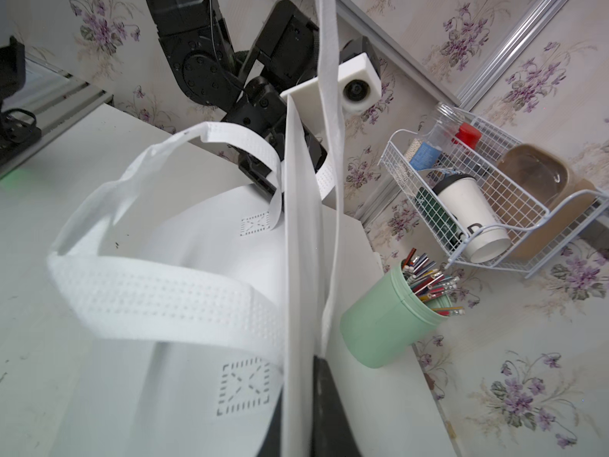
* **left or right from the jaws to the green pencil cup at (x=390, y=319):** right
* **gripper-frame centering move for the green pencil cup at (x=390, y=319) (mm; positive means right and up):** [128, -207]
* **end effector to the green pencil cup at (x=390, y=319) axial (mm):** 229
